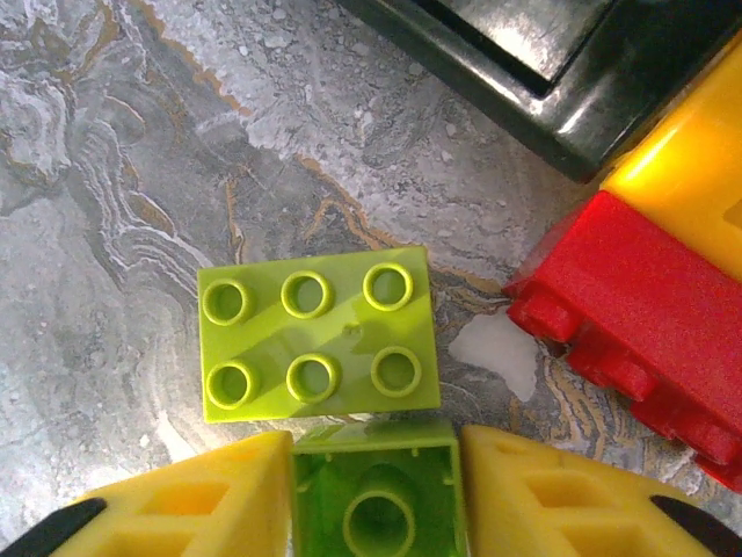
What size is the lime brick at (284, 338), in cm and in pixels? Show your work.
True span ≈ 4.6 cm
Endpoints: (201, 345), (433, 326)
Span in the image = √((433 − 201)² + (345 − 326)²) = 233 px
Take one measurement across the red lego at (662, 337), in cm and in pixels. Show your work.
True span ≈ 2.5 cm
Endpoints: (621, 391), (716, 268)
Span in the image = √((716 − 621)² + (391 − 268)²) = 155 px
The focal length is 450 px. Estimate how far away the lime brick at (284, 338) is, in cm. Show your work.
Distance from the camera = focal length × true span / span in the image = 450 × 4.6 / 233 = 8.9 cm
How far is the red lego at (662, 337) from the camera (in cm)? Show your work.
Distance from the camera = focal length × true span / span in the image = 450 × 2.5 / 155 = 7.3 cm
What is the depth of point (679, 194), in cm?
6.9
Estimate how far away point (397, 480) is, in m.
0.084
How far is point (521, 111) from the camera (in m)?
0.076
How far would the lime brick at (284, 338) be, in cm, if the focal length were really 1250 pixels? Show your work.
Distance from the camera = focal length × true span / span in the image = 1250 × 4.6 / 233 = 24.7 cm
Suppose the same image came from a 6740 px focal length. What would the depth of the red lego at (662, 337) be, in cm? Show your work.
Distance from the camera = focal length × true span / span in the image = 6740 × 2.5 / 155 = 108.7 cm
